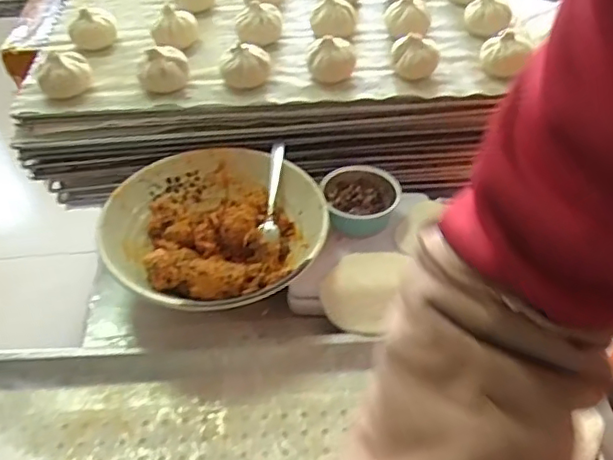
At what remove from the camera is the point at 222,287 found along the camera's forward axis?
0.555m

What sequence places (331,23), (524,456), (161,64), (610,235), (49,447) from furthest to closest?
1. (331,23)
2. (161,64)
3. (49,447)
4. (524,456)
5. (610,235)

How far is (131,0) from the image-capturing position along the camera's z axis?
0.782 meters

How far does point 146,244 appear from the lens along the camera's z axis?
619 mm

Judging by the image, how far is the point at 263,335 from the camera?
1.866 feet

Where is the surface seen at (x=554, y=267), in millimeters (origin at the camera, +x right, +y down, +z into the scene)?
(106, 16, 256)

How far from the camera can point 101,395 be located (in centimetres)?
53.0

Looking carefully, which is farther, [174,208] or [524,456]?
[174,208]

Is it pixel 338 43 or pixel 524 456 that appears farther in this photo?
pixel 338 43

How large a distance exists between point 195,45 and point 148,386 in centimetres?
39.4

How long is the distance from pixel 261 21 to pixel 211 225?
0.894 ft

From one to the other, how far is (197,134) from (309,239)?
6.99 inches

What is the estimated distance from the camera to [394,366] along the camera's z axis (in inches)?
11.08

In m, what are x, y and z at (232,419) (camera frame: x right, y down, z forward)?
(-0.064, 0.165, 0.520)

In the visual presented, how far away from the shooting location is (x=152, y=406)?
0.524 metres

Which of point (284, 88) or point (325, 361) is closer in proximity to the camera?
point (325, 361)

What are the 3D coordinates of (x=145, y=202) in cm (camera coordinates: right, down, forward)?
(-17.0, -2.9, 63.4)

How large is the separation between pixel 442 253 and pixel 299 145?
0.403m

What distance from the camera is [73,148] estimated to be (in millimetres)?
633

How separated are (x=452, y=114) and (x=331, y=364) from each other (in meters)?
0.315

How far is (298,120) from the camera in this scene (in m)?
0.659

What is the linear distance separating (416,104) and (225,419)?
0.383m

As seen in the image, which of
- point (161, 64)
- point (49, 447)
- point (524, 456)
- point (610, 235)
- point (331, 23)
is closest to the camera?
point (610, 235)
